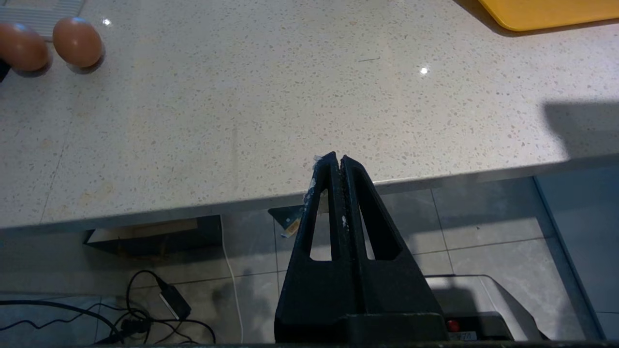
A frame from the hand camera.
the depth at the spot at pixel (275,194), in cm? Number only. 30.2
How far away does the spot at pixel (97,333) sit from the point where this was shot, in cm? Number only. 92.2
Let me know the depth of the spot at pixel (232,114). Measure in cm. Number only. 33.5
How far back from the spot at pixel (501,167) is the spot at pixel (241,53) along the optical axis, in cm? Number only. 5.5
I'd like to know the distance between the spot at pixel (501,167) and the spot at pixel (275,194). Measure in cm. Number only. 22.6
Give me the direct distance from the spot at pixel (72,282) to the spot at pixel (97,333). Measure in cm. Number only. 19.0
